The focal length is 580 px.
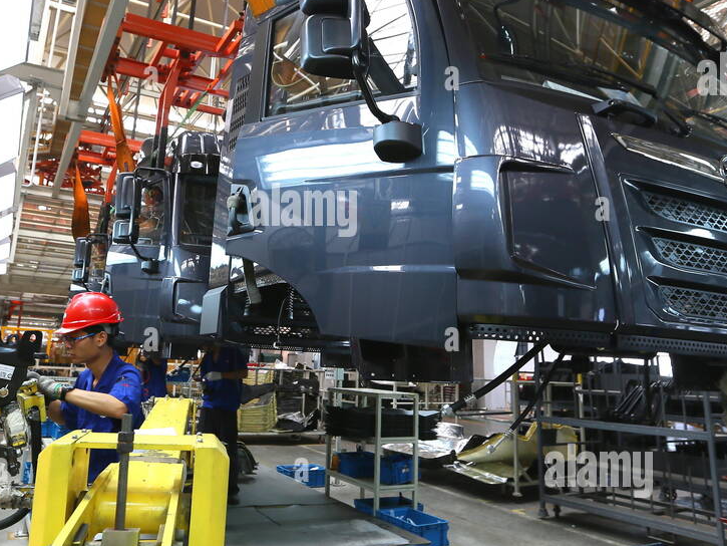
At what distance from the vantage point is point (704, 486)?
7176 mm

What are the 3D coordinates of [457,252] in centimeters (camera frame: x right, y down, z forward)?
(35, -8, 225)

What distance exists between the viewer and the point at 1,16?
148 inches

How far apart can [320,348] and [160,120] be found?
4.83 m

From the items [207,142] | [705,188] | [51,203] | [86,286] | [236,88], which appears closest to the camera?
[705,188]

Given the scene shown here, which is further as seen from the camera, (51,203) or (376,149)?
(51,203)

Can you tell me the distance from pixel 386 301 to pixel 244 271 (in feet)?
3.95

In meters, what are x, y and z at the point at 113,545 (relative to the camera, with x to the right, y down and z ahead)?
(-0.74, 0.80, 1.64)

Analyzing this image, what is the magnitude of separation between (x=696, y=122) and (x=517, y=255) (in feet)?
5.62

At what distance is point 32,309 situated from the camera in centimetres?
2268

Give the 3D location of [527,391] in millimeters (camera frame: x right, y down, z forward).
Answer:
(2524, 1859, 9455)

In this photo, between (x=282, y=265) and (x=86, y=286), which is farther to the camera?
(x=86, y=286)

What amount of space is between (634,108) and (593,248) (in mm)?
751

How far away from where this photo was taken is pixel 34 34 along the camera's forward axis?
14.2ft

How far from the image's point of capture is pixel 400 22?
107 inches

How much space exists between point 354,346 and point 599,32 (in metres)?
2.04

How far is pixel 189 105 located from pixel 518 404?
7.27m

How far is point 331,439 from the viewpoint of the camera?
245 inches

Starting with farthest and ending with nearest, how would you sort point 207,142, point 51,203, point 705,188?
point 51,203
point 207,142
point 705,188

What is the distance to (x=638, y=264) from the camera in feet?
7.68

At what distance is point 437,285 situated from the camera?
232 cm

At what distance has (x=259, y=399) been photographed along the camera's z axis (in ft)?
37.0

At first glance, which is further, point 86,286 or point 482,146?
point 86,286
